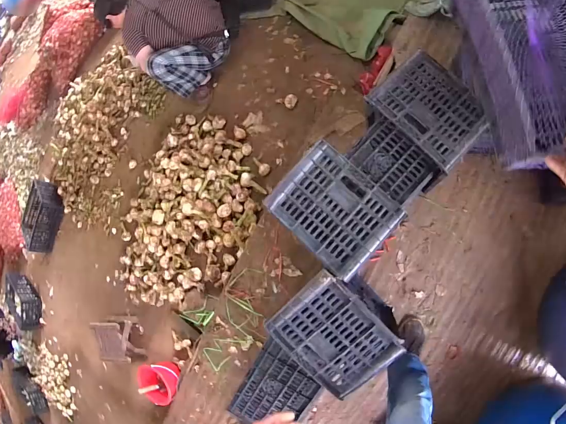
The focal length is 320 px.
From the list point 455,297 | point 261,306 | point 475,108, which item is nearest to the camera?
point 475,108

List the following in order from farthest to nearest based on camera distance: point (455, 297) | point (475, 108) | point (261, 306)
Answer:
point (261, 306)
point (455, 297)
point (475, 108)

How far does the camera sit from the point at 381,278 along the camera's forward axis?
1.117 metres

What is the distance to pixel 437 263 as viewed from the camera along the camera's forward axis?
1059 millimetres

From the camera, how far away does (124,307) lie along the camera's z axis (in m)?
1.611

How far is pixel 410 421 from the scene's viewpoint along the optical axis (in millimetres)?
592

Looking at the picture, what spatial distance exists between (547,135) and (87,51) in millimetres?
2865

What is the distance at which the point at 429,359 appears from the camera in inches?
39.93

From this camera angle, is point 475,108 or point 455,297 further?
point 455,297

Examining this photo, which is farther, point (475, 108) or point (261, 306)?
point (261, 306)

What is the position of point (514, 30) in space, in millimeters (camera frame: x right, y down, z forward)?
(368, -305, 355)

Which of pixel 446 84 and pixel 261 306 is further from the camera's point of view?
pixel 261 306

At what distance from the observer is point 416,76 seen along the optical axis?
0.734 meters

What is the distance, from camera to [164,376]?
1.335 meters

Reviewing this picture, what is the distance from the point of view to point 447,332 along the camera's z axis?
1013 millimetres

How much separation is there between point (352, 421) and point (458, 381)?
0.463 meters

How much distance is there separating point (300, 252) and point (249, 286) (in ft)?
0.828

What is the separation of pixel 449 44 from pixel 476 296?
1.099 metres

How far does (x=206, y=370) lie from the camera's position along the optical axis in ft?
4.328

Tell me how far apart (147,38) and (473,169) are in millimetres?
1496

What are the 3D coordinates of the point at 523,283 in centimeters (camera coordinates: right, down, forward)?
(90.4, 30.0, 94.6)

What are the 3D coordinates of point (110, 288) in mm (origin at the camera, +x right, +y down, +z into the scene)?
(-1040, 455, 1648)

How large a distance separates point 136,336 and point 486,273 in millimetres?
1777
